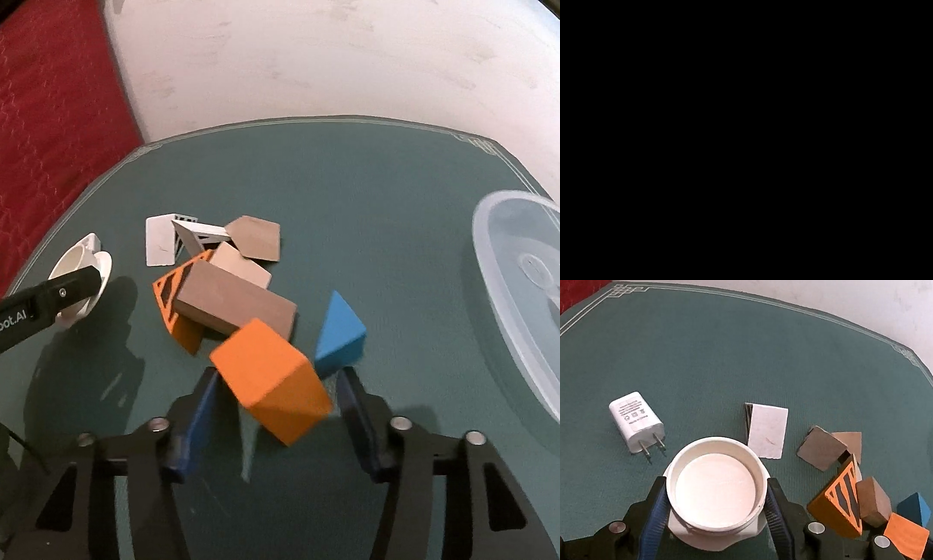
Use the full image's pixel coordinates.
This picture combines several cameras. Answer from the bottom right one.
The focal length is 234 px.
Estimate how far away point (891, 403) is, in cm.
25.7
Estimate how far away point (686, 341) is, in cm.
27.9
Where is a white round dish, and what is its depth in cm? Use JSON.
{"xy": [716, 492], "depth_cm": 11.2}
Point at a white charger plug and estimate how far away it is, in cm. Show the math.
Pixel: (638, 421)
Edge pixels: (620, 432), (655, 414)
Size in pixels = sqrt((655 - 620)^2 + (432 - 414)^2) = 39 px
True size: about 2.9 cm
Depth = focal length * true size / size in pixels = 234 * 2.9 / 39 = 17.4 cm
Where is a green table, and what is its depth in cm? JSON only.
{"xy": [715, 347], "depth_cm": 27.8}
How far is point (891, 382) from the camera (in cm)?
29.5
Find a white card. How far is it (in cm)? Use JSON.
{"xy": [768, 430], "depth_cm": 18.0}
